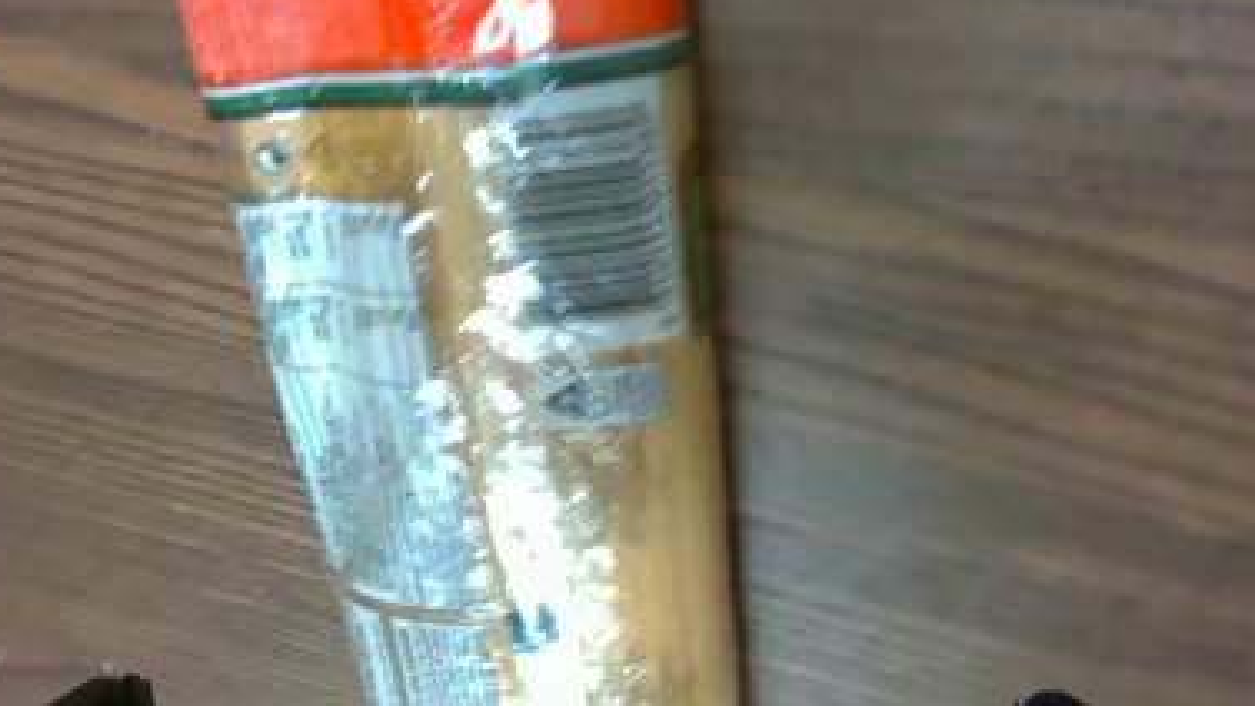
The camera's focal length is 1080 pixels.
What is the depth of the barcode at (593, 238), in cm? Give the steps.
Physical size: about 4.1 cm
Edges: (575, 90), (606, 345)
Apparent size = sqrt((606 - 575)^2 + (345 - 90)^2) = 257 px
Distance = focal length * physical size / apparent size = 1080 * 4.1 / 257 = 17.2 cm
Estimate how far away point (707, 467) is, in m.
0.201
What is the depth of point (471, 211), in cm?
16.9
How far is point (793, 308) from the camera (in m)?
0.205
